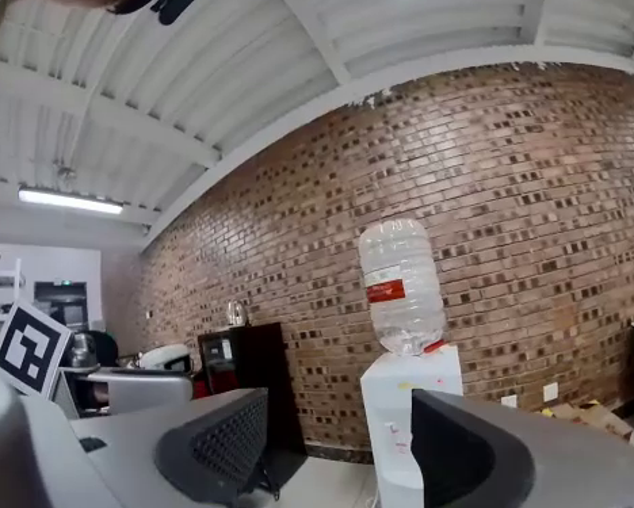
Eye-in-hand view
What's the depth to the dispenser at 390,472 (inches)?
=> 16.7in
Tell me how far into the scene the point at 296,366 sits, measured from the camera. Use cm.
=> 123.3cm
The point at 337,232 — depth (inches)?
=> 48.3in
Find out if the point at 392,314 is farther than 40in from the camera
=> no
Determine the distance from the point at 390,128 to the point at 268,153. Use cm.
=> 95.7cm
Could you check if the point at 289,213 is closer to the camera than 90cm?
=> no
